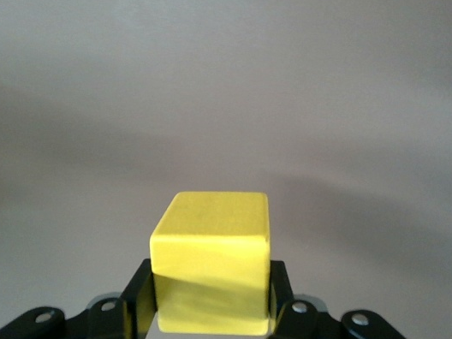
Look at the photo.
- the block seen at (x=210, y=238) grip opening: 4.9 centimetres
